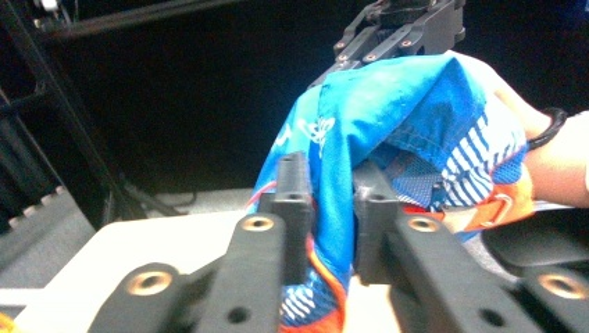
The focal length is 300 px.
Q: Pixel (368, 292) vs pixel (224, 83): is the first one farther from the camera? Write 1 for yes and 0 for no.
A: 0
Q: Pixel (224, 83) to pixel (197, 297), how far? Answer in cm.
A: 128.9 centimeters
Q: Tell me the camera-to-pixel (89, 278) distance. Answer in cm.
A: 47.4 centimeters
